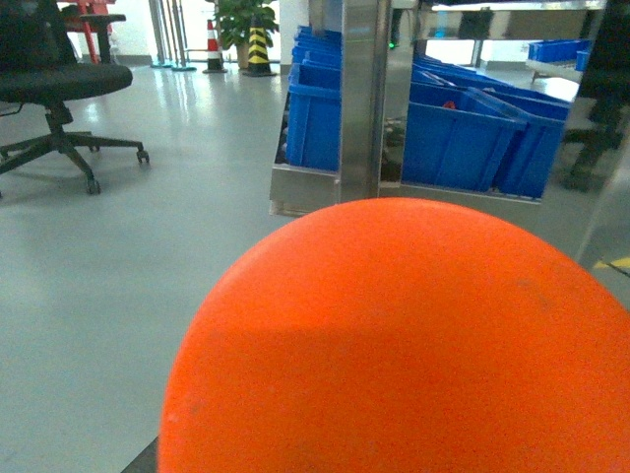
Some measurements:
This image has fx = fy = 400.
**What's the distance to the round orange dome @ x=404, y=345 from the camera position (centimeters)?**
6.3 cm

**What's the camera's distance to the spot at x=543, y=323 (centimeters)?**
6.6 cm

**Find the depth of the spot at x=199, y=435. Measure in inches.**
2.5 in

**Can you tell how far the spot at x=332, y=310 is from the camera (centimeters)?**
6.7 cm

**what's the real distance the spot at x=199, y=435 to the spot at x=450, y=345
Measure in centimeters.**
4.3 cm

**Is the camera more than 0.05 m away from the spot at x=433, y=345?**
yes

